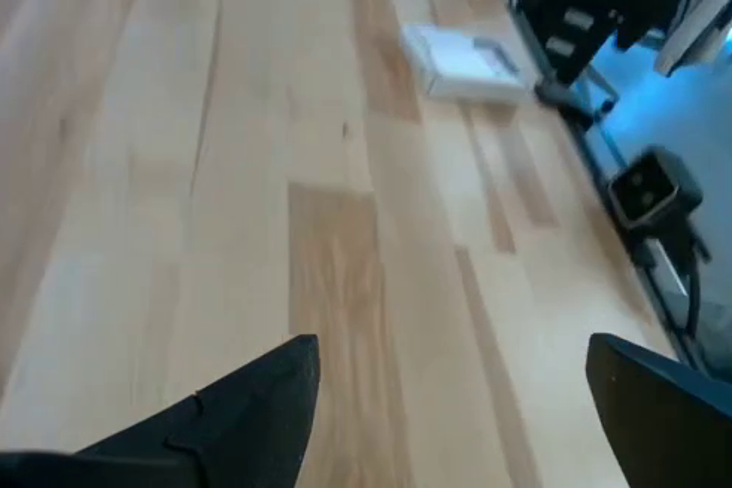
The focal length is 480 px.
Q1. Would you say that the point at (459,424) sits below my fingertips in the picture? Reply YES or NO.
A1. YES

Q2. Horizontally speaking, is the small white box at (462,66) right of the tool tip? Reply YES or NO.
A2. YES

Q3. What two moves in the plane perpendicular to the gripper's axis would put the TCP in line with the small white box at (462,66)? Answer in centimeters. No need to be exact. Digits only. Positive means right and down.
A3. (2, -8)

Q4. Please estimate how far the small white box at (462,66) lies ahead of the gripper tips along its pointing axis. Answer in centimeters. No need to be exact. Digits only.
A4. 28

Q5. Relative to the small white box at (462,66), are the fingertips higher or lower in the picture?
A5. lower

